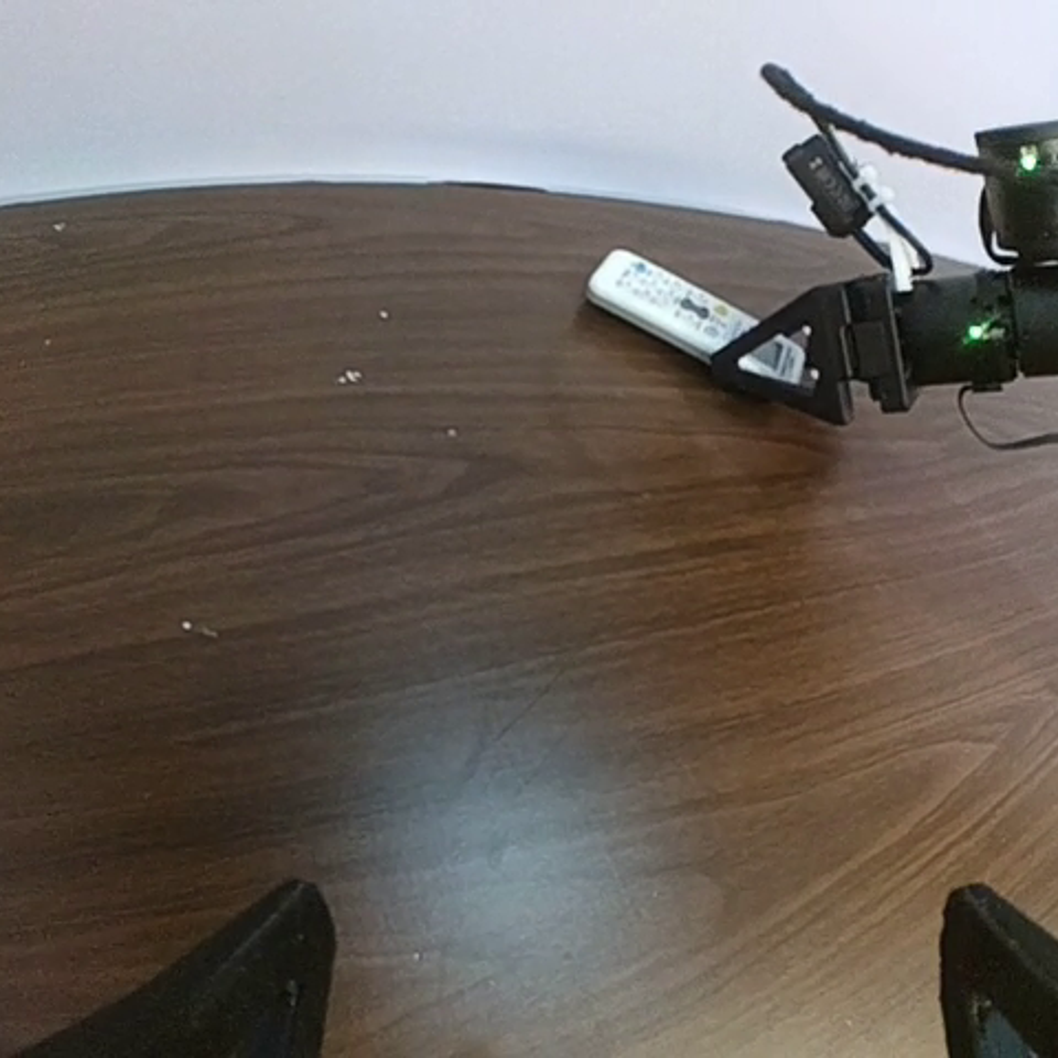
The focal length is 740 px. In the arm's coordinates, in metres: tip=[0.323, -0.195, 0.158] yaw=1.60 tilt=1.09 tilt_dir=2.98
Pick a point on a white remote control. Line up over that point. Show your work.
White remote control: pixel (631, 287)
Going straight down, the gripper lands at: (468, 976)
Offset right in the picture: about 0.041 m
Offset up in the picture: about 0.342 m
Picture right, in the arm's axes = (cos(yaw), sin(yaw)) = (cos(1.60), sin(1.60)) = (-0.029, 1.000)
Picture up, in the arm's axes = (-sin(yaw), cos(yaw)) = (-1.000, -0.029)
Move = offset right * picture right + offset up * picture up = 0.041 * (-0.029, 1.000) + 0.342 * (-1.000, -0.029) = (-0.343, 0.031) m
Goal = tip + move = (0.323, -0.195) + (-0.343, 0.031) = (-0.020, -0.164) m
Length of the move = sqrt((-0.343)^2 + 0.031^2) = 0.344 m
Lined up to begin with (within 0.02 m)? 0.344 >= 0.02, so no
